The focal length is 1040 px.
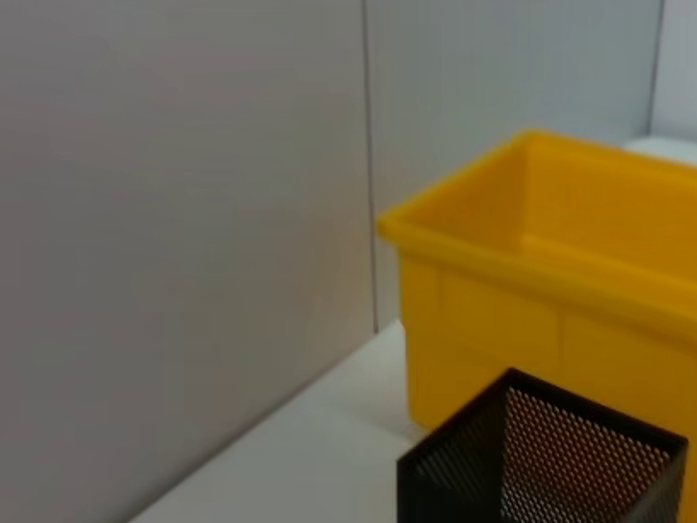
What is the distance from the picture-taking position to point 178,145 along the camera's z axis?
44.7 cm

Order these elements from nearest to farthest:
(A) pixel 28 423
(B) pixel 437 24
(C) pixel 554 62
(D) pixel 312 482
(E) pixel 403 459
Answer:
(E) pixel 403 459 < (A) pixel 28 423 < (D) pixel 312 482 < (B) pixel 437 24 < (C) pixel 554 62

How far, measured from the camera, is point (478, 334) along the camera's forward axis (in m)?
0.468

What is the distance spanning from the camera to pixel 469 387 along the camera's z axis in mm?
486

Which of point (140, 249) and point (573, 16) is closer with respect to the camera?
point (140, 249)

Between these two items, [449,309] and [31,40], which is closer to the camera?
[31,40]

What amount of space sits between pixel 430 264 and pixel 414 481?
15.3cm

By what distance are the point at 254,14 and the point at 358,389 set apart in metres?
0.209

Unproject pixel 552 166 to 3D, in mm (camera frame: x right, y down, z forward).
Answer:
(109, -51, 551)

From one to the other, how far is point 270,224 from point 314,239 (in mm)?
39

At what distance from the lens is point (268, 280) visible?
1.702 ft

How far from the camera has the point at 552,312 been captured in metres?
0.434

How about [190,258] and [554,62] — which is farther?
[554,62]

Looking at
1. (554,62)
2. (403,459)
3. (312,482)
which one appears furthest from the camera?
(554,62)

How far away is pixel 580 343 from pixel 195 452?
0.646 ft

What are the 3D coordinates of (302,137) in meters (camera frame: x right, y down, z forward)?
(-0.023, -0.061, 0.514)

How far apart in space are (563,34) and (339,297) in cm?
27.0

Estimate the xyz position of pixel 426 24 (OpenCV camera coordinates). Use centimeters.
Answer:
(4.3, -13.1, 57.6)

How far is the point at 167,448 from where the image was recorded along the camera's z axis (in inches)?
19.32

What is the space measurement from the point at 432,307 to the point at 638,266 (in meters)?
0.129

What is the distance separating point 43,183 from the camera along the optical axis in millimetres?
397

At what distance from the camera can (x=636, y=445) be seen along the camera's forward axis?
0.354 metres

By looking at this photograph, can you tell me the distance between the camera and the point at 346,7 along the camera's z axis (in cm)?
51.6
